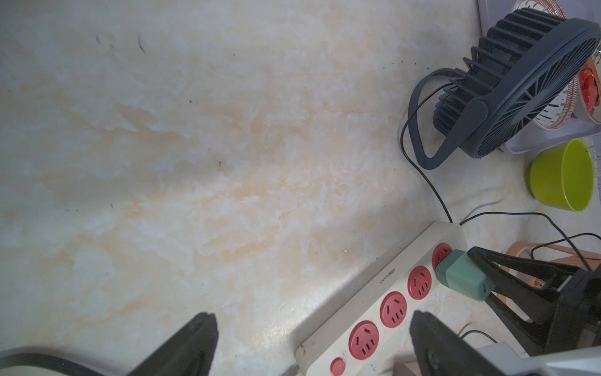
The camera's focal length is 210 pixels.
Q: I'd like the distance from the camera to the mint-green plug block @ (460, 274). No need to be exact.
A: 22 cm
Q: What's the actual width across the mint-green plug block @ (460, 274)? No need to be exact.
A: 3 cm
